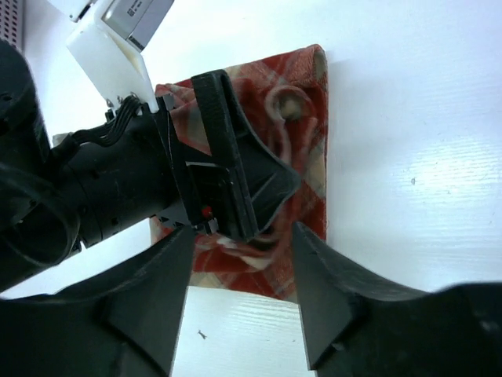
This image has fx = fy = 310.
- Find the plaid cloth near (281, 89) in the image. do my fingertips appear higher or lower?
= lower
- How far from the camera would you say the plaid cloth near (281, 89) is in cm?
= 30.7
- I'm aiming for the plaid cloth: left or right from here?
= right
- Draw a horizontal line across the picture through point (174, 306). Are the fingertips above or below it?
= above
